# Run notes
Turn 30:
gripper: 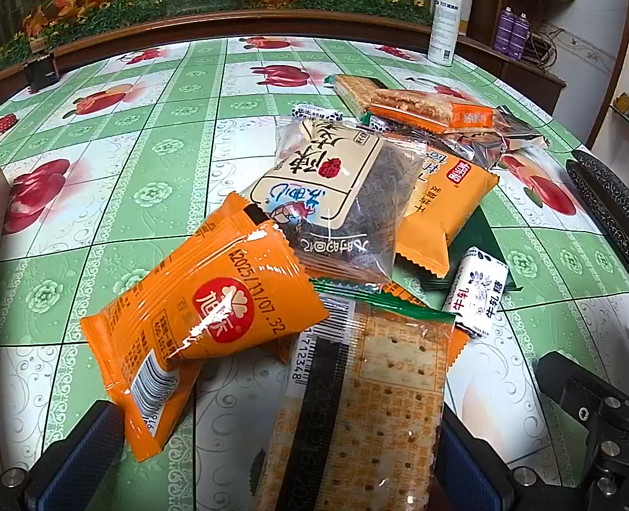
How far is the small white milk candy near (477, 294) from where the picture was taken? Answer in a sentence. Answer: The estimated depth of the small white milk candy near (477, 294) from the camera is 12.8 centimetres.
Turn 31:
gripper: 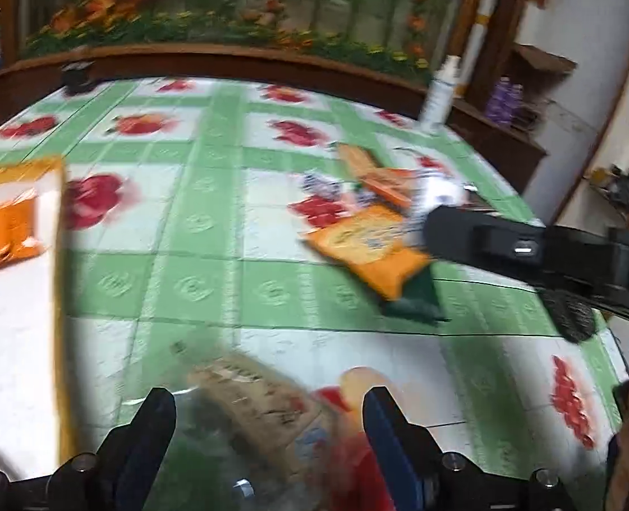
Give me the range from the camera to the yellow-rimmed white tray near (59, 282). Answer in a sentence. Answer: From where the picture was taken, the yellow-rimmed white tray near (59, 282) is about 14.4 centimetres away.
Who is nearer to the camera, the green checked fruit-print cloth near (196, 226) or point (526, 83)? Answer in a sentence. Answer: In the comparison between the green checked fruit-print cloth near (196, 226) and point (526, 83), the closer to the camera is the green checked fruit-print cloth near (196, 226).
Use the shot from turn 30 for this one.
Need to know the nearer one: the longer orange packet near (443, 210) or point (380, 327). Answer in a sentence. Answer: Of point (380, 327) and the longer orange packet near (443, 210), the one nearer the lens is point (380, 327).
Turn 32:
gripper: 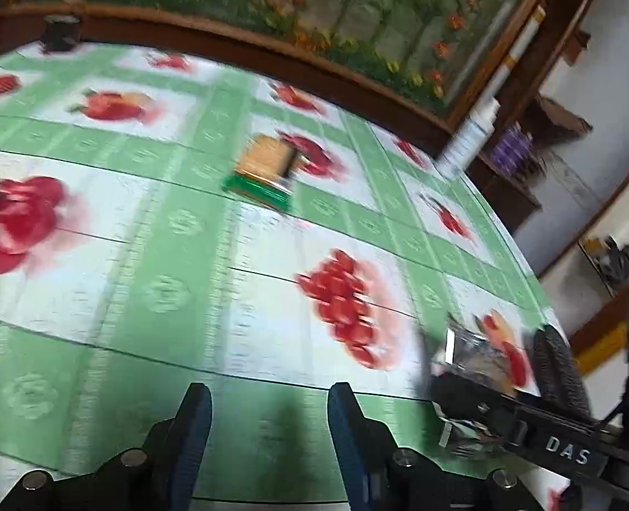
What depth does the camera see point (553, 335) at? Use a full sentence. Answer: The distance from the camera to point (553, 335) comes out to 28.6 centimetres.
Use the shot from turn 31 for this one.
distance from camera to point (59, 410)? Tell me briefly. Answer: Measured from the camera, point (59, 410) is 10.0 centimetres away.
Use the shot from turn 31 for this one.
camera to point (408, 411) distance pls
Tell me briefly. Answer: The distance between the lens and point (408, 411) is 18.1 centimetres.
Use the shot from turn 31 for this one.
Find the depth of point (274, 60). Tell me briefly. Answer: Point (274, 60) sits 112.0 centimetres from the camera.
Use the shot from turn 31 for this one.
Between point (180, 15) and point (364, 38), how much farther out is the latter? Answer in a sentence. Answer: Subtracting the depth of point (180, 15) from that of point (364, 38) gives 20.5 centimetres.
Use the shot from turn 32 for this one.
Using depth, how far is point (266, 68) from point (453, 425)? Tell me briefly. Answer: The distance from point (266, 68) to point (453, 425) is 115.9 centimetres.
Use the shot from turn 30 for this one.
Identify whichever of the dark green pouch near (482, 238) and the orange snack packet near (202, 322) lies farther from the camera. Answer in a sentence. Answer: Out of the dark green pouch near (482, 238) and the orange snack packet near (202, 322), the one further from the camera is the dark green pouch.
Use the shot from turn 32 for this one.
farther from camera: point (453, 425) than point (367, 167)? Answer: no
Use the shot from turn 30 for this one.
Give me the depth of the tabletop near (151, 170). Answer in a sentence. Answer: The z-distance from the camera to the tabletop near (151, 170) is 19.9 centimetres.
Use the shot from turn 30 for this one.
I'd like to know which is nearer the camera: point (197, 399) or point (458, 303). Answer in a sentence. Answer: Point (197, 399) and point (458, 303) differ in depth, and the closer of them is point (197, 399).
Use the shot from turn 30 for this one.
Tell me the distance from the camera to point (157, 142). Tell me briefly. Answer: The photo places point (157, 142) at a depth of 22.6 centimetres.
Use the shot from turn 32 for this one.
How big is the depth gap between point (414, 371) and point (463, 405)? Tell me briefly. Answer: The extra depth of point (414, 371) over point (463, 405) is 5.0 centimetres.
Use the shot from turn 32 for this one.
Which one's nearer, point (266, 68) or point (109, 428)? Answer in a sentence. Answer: Looking at point (266, 68) and point (109, 428), what sits nearer the lens is point (109, 428).
